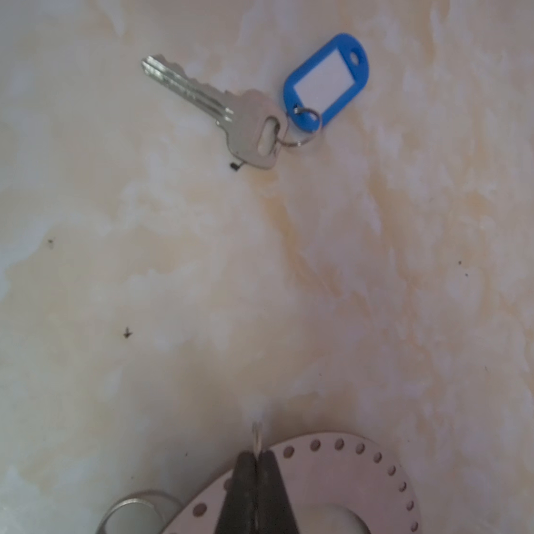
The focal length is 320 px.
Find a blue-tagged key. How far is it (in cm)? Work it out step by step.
Position in the image: (328, 80)
Edge pixels: (305, 61), (347, 103)
Size in the image = sqrt((347 - 305)^2 + (103 - 61)^2) = 59 px
Physical size: about 2.3 cm
Depth = focal length * physical size / size in the image = 320 * 2.3 / 59 = 12.5 cm
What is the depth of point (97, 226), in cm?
10.1
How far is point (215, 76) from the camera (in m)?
0.12
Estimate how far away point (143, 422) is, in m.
0.11
